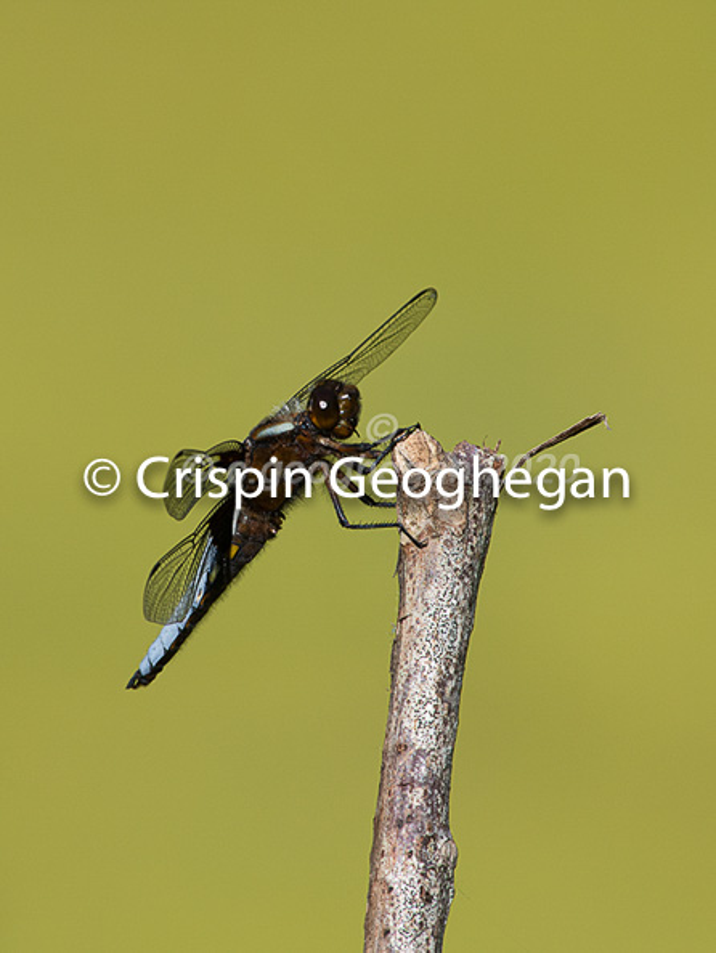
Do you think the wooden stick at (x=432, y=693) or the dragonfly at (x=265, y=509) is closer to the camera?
wooden stick
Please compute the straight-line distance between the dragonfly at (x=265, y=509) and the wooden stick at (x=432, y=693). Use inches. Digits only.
2.0
